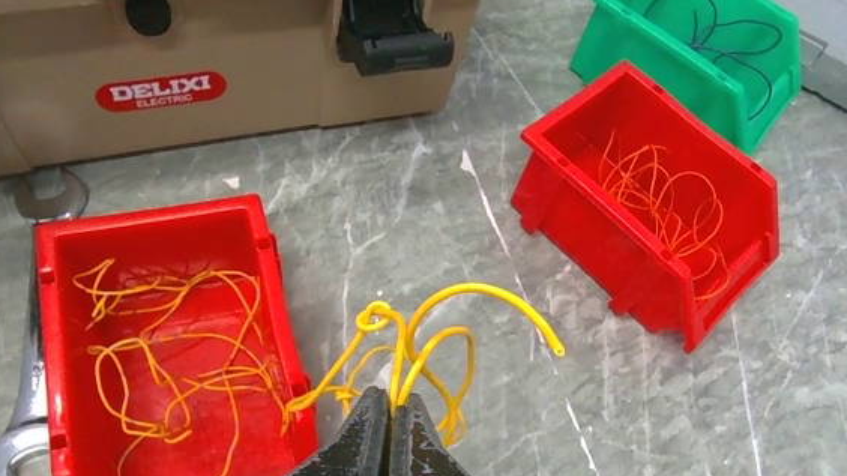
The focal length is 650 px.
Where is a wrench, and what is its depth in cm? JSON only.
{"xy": [21, 443], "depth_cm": 36.1}
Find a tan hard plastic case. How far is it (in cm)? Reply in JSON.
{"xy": [21, 27], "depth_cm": 33.3}
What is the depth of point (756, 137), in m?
0.524
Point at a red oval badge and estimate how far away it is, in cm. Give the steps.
Pixel: (176, 90)
Edge pixels: (96, 100), (226, 84)
Apparent span = √((226 − 96)² + (100 − 84)²) = 131 px
Real span ≈ 7.9 cm
Depth = focal length × real span / apparent span = 650 × 7.9 / 131 = 39.2 cm
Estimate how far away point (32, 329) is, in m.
0.396
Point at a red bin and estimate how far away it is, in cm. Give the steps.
Pixel: (654, 203)
Edge pixels: (548, 114), (743, 289)
Apparent span = √((743 − 548)² + (289 − 114)²) = 262 px
Real span ≈ 18.6 cm
Depth = focal length × real span / apparent span = 650 × 18.6 / 262 = 46.1 cm
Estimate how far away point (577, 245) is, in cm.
46.8
